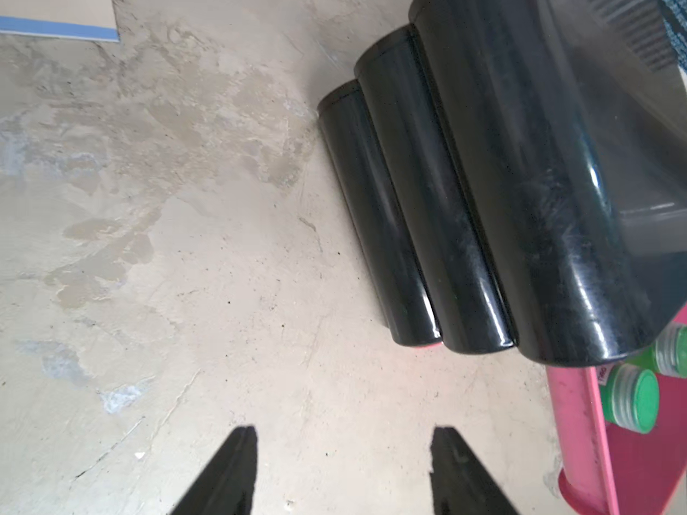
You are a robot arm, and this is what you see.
Would you say the surface at column 233, row 424 sits under 0.1 meters away from the camera? -> no
Depth estimate for the surface at column 94, row 415, please. Roughly is fine. -> 0.22 meters
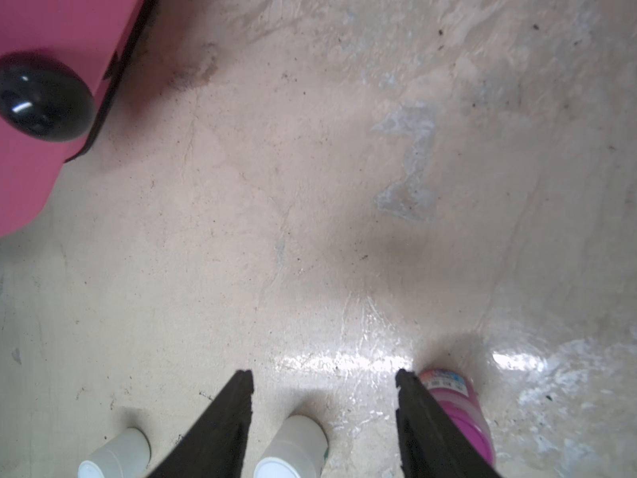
Would you say the surface at column 543, row 251 sits under 0.07 meters away from the camera? -> no
Depth estimate for the surface at column 336, row 263, please. Roughly is fine. -> 0.16 meters
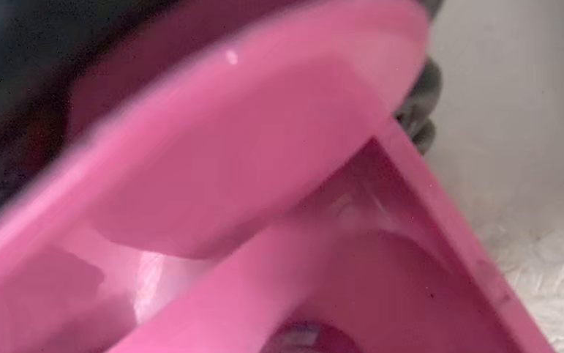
Would you say the surface at column 490, row 122 sits under 0.5 meters away from the camera? -> yes
Depth estimate for the surface at column 517, row 40, please. Roughly is fine. -> 0.19 meters
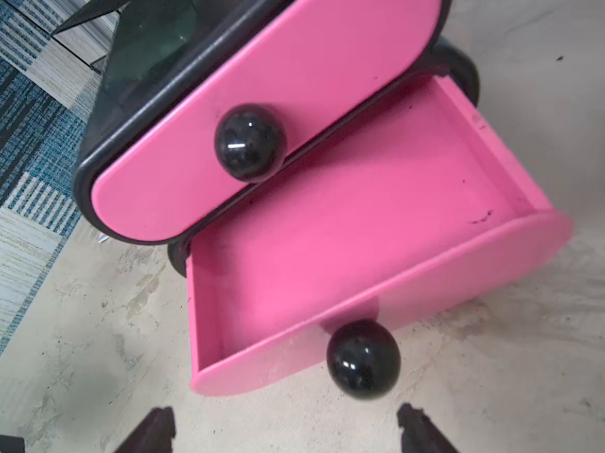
Would you say the surface at column 373, row 431 sits under 0.088 meters away from the camera? -> no
Depth estimate for the surface at column 200, row 331, please. Roughly is fine. -> 0.19 meters
